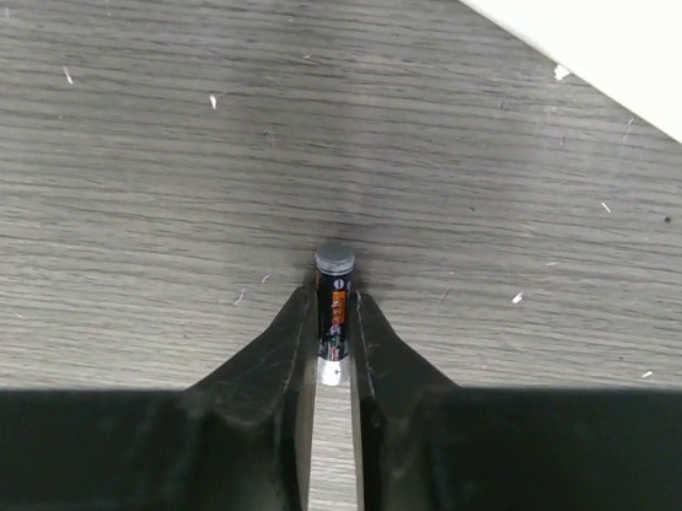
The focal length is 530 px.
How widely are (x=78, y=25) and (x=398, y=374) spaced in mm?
104

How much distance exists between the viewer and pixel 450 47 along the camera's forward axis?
11.5cm

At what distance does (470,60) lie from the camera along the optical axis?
0.382 feet

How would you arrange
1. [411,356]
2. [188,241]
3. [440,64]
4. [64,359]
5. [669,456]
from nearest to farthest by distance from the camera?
[669,456], [411,356], [440,64], [188,241], [64,359]

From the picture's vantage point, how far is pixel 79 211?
14.2 centimetres

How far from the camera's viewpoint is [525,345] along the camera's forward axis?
15.4cm

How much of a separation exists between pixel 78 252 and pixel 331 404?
8.8cm

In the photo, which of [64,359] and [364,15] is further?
[64,359]

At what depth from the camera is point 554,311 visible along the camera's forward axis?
5.79 inches

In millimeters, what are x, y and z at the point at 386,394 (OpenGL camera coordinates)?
(7, -21, -79)

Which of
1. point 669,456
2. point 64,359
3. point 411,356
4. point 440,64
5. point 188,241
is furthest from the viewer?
point 64,359

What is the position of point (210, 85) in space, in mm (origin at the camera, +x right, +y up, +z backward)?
(-30, 40, -123)

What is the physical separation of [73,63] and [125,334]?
0.261ft

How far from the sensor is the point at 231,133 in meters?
0.129

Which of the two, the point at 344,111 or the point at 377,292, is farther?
the point at 377,292

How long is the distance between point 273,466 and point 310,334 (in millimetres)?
56

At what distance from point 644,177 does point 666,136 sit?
1.0cm

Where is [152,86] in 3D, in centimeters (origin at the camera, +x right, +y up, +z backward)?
(-4.4, 4.0, -12.4)

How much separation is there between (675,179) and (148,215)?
0.133 m

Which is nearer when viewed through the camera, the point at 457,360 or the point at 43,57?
the point at 43,57

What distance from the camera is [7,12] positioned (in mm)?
118

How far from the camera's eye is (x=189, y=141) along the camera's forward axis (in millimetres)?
130

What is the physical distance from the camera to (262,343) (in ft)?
0.339
